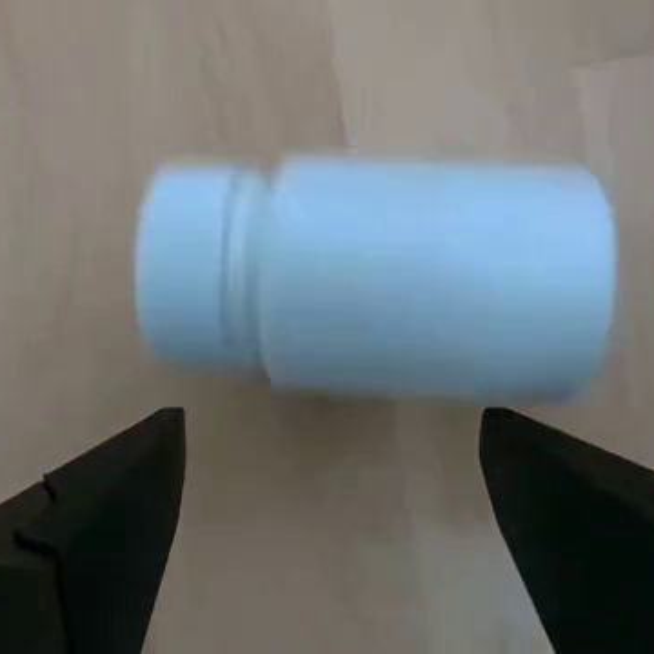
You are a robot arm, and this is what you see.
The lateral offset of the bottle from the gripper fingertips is 6 millimetres to the right.
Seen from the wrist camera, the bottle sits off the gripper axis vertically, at 34 millimetres up.
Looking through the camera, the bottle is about 82 millimetres away.
